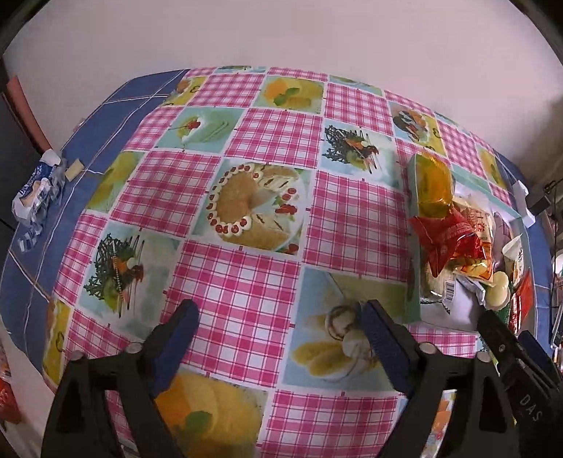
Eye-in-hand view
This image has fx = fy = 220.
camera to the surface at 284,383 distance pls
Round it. 6 in
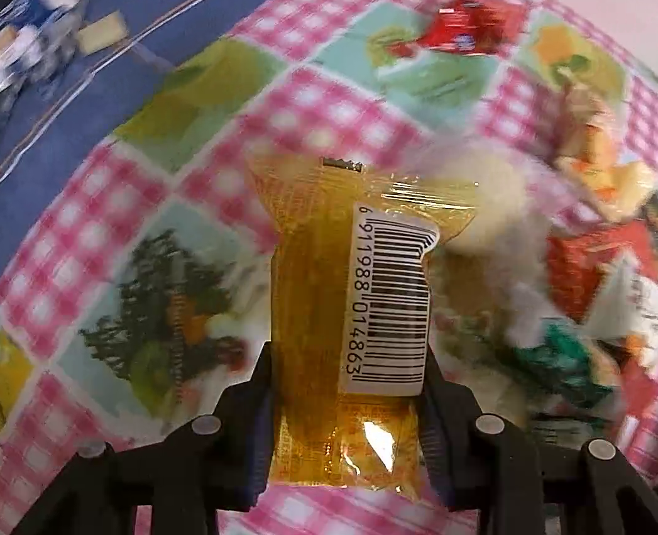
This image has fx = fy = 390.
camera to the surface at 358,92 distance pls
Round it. 9 in
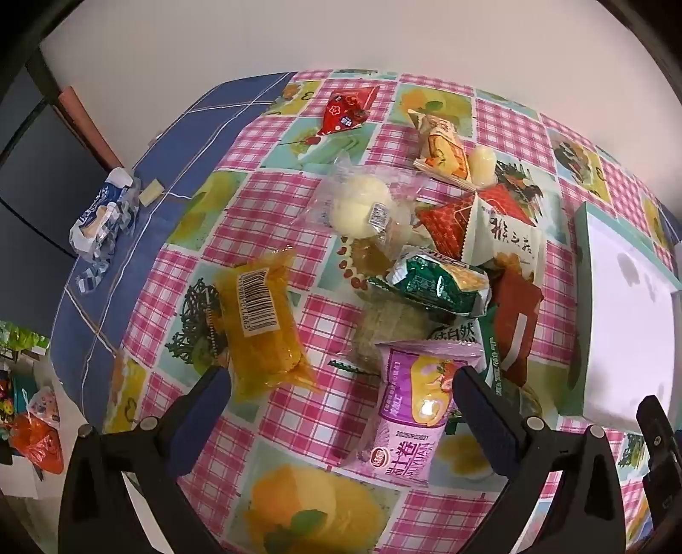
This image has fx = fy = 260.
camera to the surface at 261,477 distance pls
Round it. 6 in
